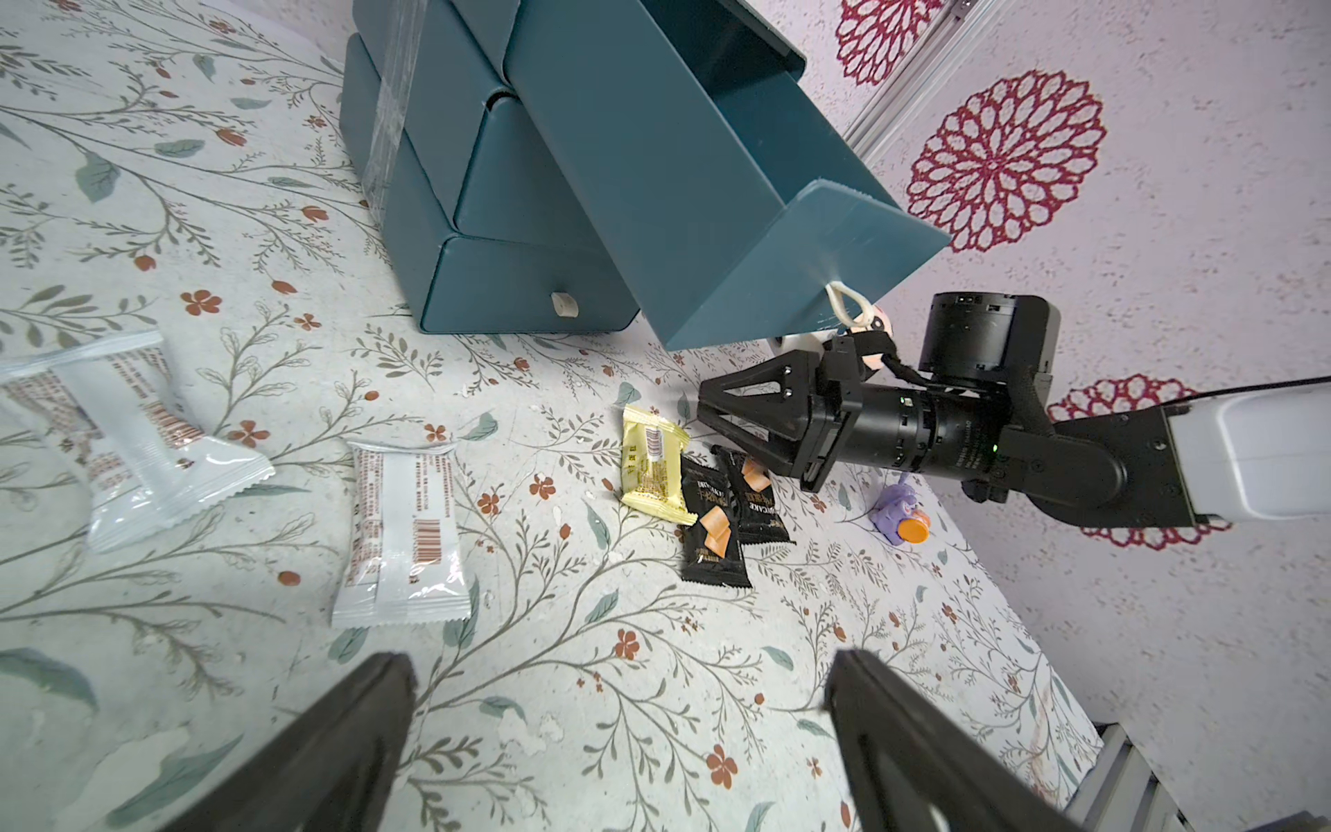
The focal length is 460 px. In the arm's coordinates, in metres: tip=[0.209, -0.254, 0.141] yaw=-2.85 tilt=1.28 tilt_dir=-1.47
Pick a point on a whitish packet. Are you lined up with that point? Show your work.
Whitish packet: at (94, 396)
Where the gripper would land if it went straight down: (447, 774)
Gap right in the image ≈ -0.162 m
Gap up in the image ≈ 0.096 m
Image right, in the arm's axes = (cos(yaw), sin(yaw)) = (cos(-2.85), sin(-2.85)) = (-0.958, -0.287)
Image up, in the arm's axes = (-sin(yaw), cos(yaw)) = (0.287, -0.958)
Move = gap right × image right + gap up × image up = -0.162 × (-0.958, -0.287) + 0.096 × (0.287, -0.958) = (0.183, -0.045) m
Target = tip + move = (0.209, -0.254) + (0.183, -0.045) = (0.392, -0.299) m
Distance to move = √(0.183² + (-0.045)²) = 0.188 m
Lined up (within 0.02 m)? 0.188 ≥ 0.02, so no
